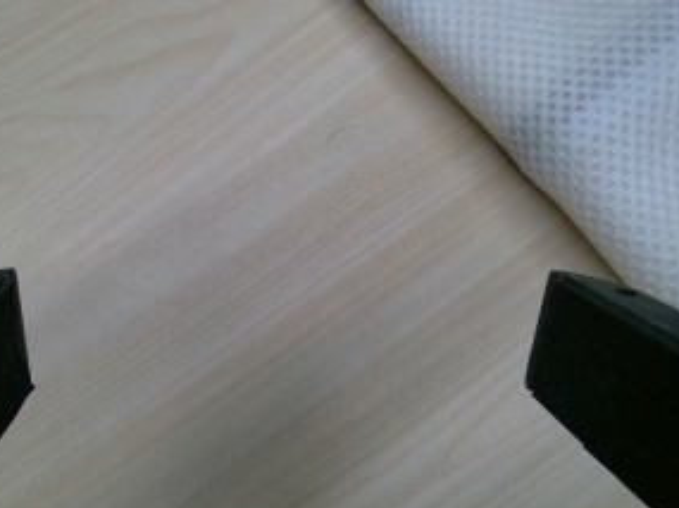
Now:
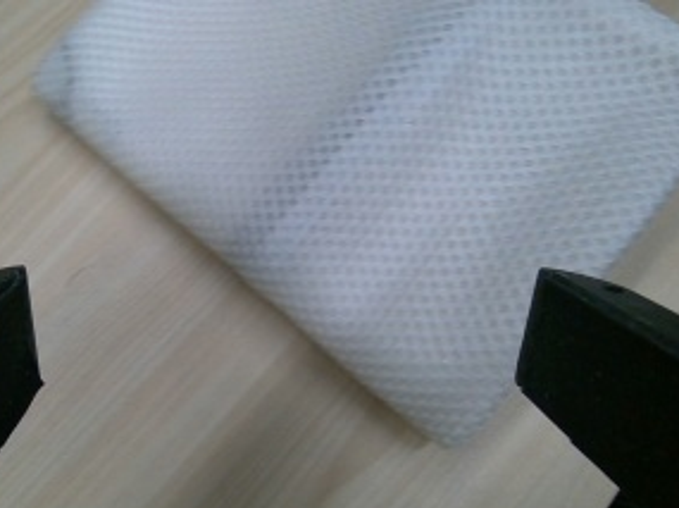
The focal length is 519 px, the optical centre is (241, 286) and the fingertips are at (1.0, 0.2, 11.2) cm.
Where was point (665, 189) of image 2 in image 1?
out of view
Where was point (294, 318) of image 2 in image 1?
[568, 210]
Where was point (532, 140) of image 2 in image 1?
out of view
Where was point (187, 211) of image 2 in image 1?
[468, 85]
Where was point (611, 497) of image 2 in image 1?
out of view
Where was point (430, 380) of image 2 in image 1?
out of view
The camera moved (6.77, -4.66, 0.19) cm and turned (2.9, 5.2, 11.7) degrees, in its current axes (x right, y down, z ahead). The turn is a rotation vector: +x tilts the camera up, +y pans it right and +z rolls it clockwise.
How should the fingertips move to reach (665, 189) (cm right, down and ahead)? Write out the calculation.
Match in image 1: out of view, so can't triangulate
Depth by eye ≈ 17.5 cm
Right of the camera ≈ 14.5 cm
Down from the camera ≈ -3.3 cm
Offset = (right, down, depth) − fingertips = (14.5, -3.3, 17.5) − (1.0, 0.2, 11.2) = (13.5, -3.5, 6.3) cm
Would the fingertips close on that exact spot? no
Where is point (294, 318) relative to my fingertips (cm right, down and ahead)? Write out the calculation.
Match in image 1: (568, 210)
Lens distortion: small
With the camera's turn undone = (568, 210) rotated by (-2.9, -5.2, -11.7) degrees = (485, 183)
Parallax in x = 485 − 294 = 191 px
Pixels from centre = 485 − 241 = 244 px
Depth = (focal length × move right − pixels from centre × move ahead) / parallax = (519 × 6.77 − 244 × 0.19) / 191 = (3513.63 − 46.36) / 191 = 3467.27 / 191 = 18.2 cm
Right of the camera = (x − centre x) × depth / focal length = (294 − 241) × 18.2 / 519 = 1.9 cm
Down from the camera = (y − centre y) × depth / focal length = (318 − 286) × 18.2 / 519 = 1.1 cm
Offset = (right, down, depth) − fingertips = (1.9, 1.1, 18.2) − (1.0, 0.2, 11.2) = (0.9, 0.9, 7.0) cm
Would the fingertips close on that exact spot? no
